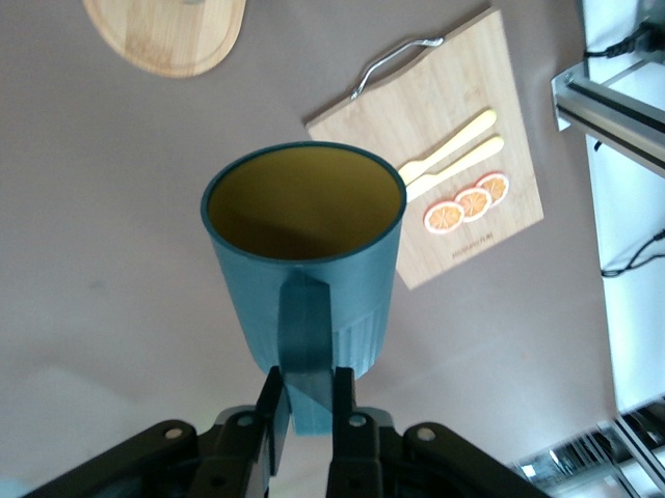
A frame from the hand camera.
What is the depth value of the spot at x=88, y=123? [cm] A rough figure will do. The camera is 42 cm from the spot at x=88, y=123.
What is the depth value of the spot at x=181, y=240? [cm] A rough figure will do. The camera is 53 cm from the spot at x=181, y=240.
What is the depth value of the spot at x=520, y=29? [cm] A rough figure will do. The camera is 45 cm from the spot at x=520, y=29.
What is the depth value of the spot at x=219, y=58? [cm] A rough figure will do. The camera is 40 cm from the spot at x=219, y=58.
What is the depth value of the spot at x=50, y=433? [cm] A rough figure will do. The camera is 72 cm from the spot at x=50, y=433.
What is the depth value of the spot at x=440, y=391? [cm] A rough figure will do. The camera is 93 cm from the spot at x=440, y=391.
